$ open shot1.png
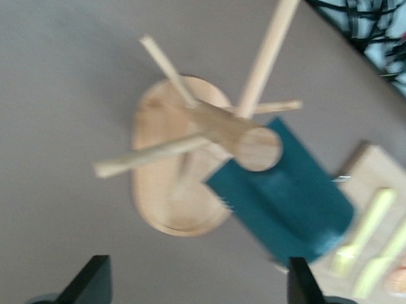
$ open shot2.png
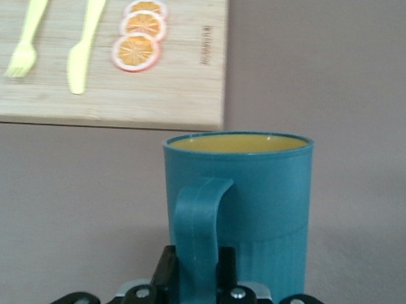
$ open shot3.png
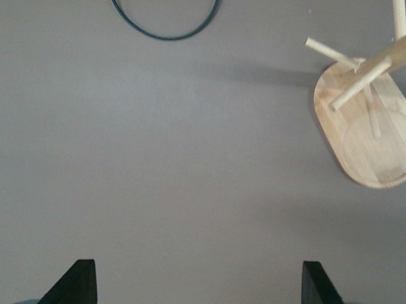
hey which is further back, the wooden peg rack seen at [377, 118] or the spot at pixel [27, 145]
The spot at pixel [27, 145], it's more distant.
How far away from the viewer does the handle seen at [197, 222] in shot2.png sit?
I'd say 14 centimetres.
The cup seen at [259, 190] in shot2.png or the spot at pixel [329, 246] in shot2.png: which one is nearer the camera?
The cup seen at [259, 190] in shot2.png is closer.
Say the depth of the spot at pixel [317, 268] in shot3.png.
The camera is 14 centimetres from the spot at pixel [317, 268] in shot3.png.
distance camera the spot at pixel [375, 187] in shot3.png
55 centimetres, roughly.
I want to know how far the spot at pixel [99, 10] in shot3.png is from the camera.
I'd estimate 62 centimetres.
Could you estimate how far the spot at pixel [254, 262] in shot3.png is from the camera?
60 centimetres, roughly.
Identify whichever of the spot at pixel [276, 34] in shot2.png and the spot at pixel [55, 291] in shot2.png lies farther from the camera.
That's the spot at pixel [276, 34] in shot2.png.
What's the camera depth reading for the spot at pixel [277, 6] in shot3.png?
It's roughly 57 centimetres from the lens.
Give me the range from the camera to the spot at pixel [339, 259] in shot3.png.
I'd estimate 58 centimetres.
